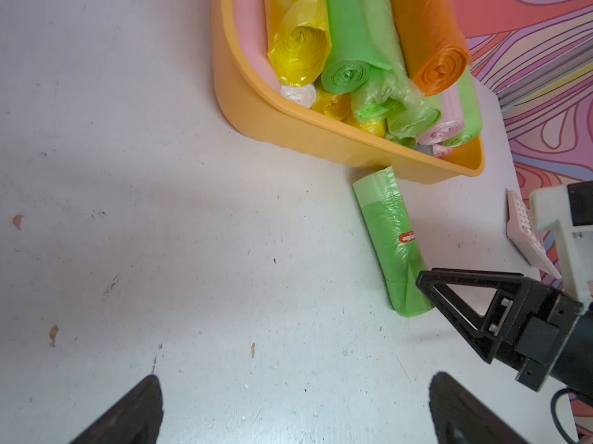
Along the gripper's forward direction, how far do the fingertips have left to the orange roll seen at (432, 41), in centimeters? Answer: 19.6 centimeters
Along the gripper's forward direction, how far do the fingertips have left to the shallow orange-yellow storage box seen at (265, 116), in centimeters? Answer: 15.3 centimeters
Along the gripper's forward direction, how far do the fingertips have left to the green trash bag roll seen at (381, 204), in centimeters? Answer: 20.2 centimeters
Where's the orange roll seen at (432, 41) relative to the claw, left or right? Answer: right
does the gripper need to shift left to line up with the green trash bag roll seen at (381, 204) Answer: no
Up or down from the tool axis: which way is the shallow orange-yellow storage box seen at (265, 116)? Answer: up
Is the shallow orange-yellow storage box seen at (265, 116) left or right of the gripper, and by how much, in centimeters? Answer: 2.0 centimeters left
